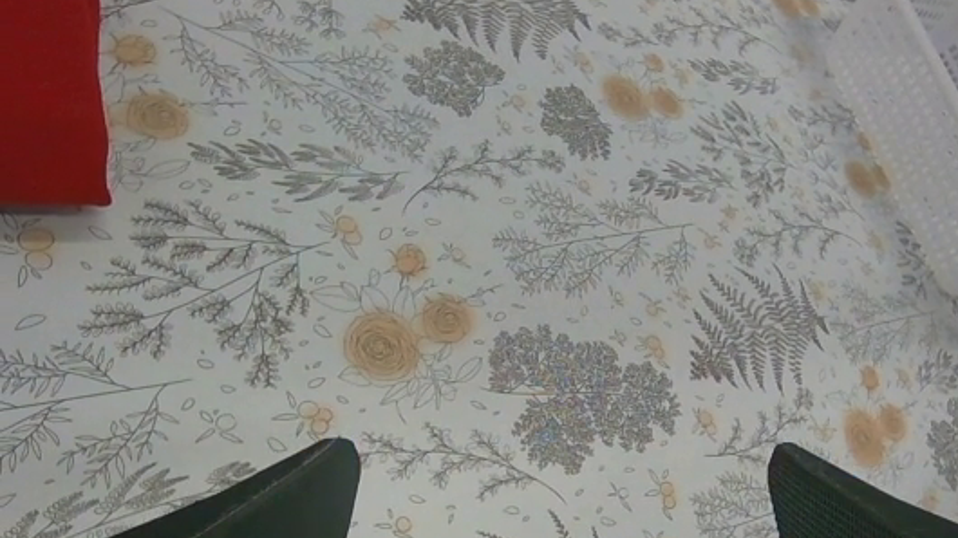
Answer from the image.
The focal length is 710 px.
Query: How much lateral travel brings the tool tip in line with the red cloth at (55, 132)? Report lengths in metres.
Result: Relative to the jaws, the side-to-side position of the red cloth at (55, 132) is 0.209 metres left.
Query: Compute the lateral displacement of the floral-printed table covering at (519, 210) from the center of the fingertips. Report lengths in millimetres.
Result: The lateral move that lines the hand up with the floral-printed table covering at (519, 210) is 28 millimetres left.
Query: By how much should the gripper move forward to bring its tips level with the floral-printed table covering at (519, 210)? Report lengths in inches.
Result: The approach depth from the fingertips to the floral-printed table covering at (519, 210) is about 11.0 inches.
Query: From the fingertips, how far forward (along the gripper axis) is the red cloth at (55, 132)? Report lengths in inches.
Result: Looking down the gripper's axis, the fingertips are behind the red cloth at (55, 132) by 6.9 inches.
